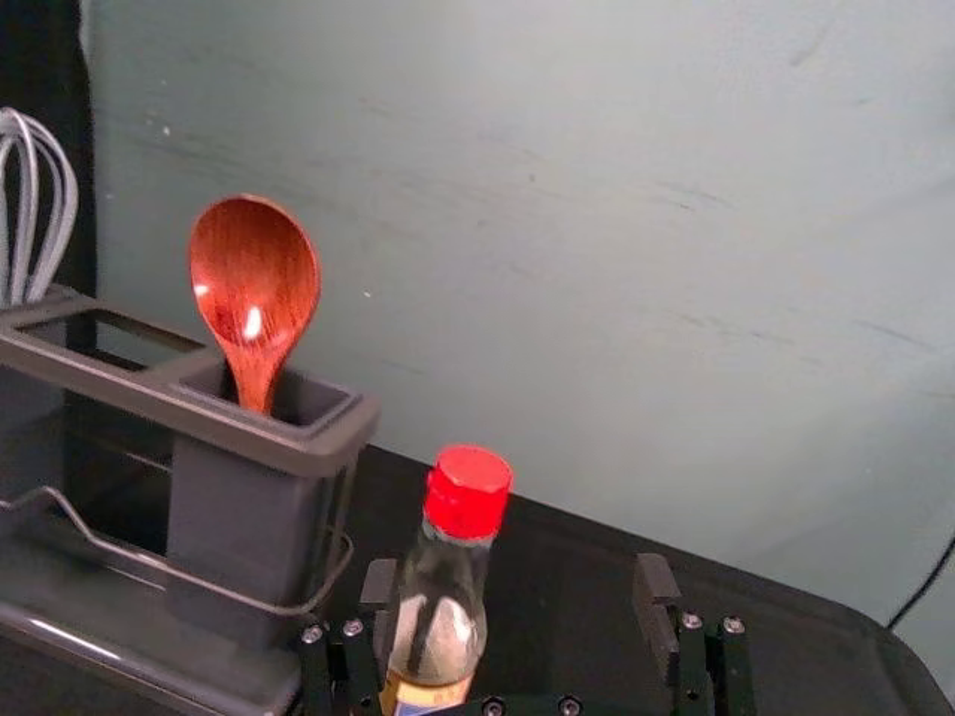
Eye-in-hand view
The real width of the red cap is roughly 2.9 centimetres.
